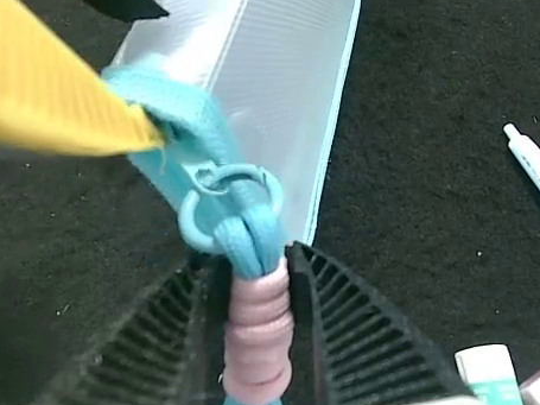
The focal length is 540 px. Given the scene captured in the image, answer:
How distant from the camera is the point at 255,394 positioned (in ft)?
0.454

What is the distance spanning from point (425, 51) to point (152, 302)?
25.2cm

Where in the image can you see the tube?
(491, 374)

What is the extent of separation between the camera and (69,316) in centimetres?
23.5

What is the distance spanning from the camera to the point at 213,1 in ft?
0.578

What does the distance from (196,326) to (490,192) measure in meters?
0.211

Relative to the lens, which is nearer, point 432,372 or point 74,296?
point 432,372

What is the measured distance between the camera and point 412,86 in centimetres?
29.6

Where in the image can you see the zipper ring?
(226, 202)

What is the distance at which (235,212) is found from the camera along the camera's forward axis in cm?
13.0

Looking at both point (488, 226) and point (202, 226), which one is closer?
point (202, 226)

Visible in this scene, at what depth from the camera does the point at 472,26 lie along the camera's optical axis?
0.317 m

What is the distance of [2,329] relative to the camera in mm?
231

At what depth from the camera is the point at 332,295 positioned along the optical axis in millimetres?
115

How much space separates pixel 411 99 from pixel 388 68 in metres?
0.024

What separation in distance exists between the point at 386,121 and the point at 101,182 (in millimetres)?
150

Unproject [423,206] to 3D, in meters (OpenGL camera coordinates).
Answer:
(0.076, -0.002, -0.265)

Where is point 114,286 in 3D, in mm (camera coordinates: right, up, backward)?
(-68, -37, -243)

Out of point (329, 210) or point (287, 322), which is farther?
point (329, 210)
